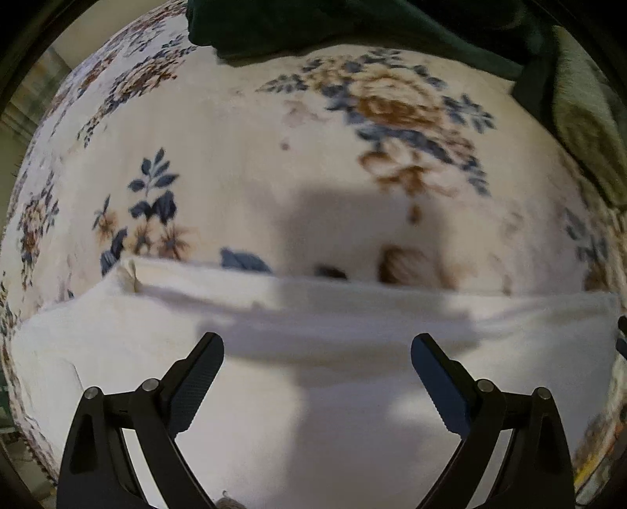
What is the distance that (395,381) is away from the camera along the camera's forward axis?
0.475 feet

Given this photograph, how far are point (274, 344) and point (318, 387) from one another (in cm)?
4.2

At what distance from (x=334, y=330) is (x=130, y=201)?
0.752 feet

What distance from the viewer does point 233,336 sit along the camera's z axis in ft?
0.51

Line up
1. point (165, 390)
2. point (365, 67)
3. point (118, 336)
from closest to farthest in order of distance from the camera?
point (165, 390)
point (118, 336)
point (365, 67)

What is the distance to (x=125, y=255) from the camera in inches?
6.83

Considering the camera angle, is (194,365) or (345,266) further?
(345,266)

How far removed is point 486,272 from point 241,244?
18.9 centimetres

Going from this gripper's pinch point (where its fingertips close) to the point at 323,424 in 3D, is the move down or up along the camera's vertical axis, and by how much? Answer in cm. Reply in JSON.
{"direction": "down", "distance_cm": 7.5}

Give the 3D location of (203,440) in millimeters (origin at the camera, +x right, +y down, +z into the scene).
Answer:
(-88, 139, 141)

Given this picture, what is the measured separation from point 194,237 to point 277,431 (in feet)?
0.52

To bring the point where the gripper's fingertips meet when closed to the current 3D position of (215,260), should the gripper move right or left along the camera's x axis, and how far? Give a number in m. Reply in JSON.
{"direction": "left", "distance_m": 0.072}

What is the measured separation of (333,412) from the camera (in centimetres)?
14.4

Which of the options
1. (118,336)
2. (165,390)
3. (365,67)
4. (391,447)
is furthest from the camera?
(365,67)

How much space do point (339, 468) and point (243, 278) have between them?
0.16 meters

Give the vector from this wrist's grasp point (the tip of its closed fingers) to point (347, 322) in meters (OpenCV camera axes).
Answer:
(0.022, 0.002, 0.024)

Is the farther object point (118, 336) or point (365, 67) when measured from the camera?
point (365, 67)

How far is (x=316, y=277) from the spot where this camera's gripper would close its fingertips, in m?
0.04

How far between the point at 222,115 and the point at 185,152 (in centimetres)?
5.4

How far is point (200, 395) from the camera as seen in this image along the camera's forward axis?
0.274 feet

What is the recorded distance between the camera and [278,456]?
13.7 centimetres

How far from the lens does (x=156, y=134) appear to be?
0.652 ft

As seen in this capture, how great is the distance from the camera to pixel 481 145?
176 mm

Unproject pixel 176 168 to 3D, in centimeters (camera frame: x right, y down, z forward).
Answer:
(-13.0, -9.4, 18.7)

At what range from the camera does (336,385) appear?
0.15 meters

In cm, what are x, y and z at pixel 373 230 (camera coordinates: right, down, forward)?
(4.3, -2.6, 16.6)

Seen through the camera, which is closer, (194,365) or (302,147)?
(194,365)
